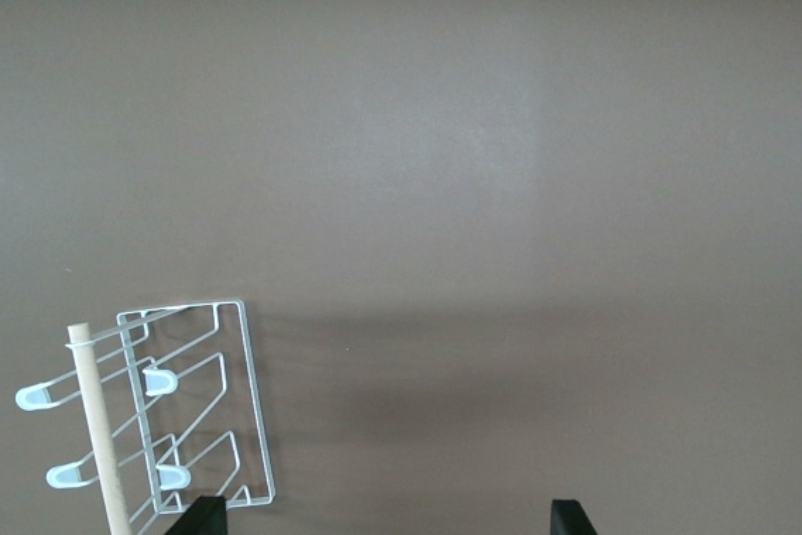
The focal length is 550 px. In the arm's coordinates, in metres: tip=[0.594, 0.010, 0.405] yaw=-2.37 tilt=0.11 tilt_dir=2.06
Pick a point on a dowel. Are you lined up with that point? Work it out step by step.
Dowel: pixel (102, 436)
Spot straight below the gripper: (427, 287)
Gap right in the image ≈ -0.246 m
Gap up in the image ≈ -0.082 m
Image right, in the arm's axes = (cos(yaw), sin(yaw)) = (cos(-2.37), sin(-2.37)) = (-0.717, -0.697)
Image up, in the arm's axes = (-sin(yaw), cos(yaw)) = (0.697, -0.717)
Move = gap right · image right + gap up · image up = -0.246 · (-0.717, -0.697) + (-0.082) · (0.697, -0.717) = (0.119, 0.230) m
Target = tip + move = (0.594, 0.010) + (0.119, 0.230) = (0.713, 0.240) m
Length of the move = √(0.119² + 0.230²) = 0.259 m
Lined up (within 0.02 m)? 0.259 ≥ 0.02, so no
